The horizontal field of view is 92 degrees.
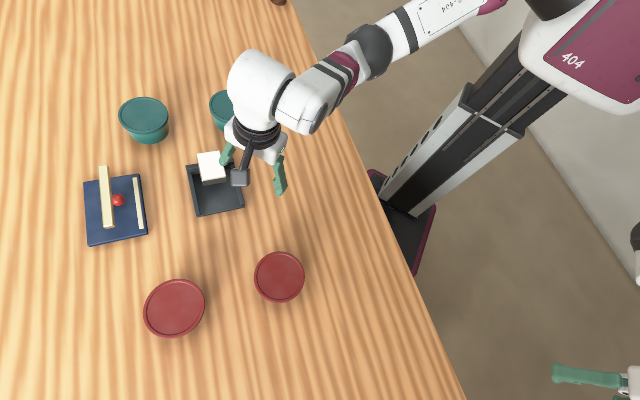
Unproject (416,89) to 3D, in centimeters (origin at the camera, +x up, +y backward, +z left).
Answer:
(78.3, -220.6, -68.3)

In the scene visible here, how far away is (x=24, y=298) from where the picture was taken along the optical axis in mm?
573

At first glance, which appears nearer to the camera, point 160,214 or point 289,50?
point 160,214

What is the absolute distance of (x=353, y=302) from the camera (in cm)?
70.9

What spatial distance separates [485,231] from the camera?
1808mm

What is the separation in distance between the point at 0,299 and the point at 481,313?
1773 mm

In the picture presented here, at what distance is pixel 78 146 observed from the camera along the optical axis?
2.356 ft

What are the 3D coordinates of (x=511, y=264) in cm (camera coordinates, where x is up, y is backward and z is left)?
(-36.3, -175.1, -107.6)

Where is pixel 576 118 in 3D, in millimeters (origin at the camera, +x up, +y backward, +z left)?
(526, -2011, -1656)

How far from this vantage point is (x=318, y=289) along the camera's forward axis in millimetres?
703

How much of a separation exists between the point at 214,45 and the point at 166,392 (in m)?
0.905

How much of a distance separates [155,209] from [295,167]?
13.66 inches

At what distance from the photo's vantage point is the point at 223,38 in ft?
3.180

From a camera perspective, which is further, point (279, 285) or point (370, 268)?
point (370, 268)

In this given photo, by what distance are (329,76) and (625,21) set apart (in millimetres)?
473

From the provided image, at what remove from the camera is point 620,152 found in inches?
72.39

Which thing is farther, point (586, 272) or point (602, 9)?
point (586, 272)

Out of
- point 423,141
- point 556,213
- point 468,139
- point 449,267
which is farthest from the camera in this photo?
point 556,213

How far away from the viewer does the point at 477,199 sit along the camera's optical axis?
6.228ft

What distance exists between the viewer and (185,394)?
1.860ft

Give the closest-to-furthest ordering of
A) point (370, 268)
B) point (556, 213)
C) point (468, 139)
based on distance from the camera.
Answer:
point (370, 268), point (468, 139), point (556, 213)

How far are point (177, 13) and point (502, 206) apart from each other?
6.353ft

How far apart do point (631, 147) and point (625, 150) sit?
0.103ft
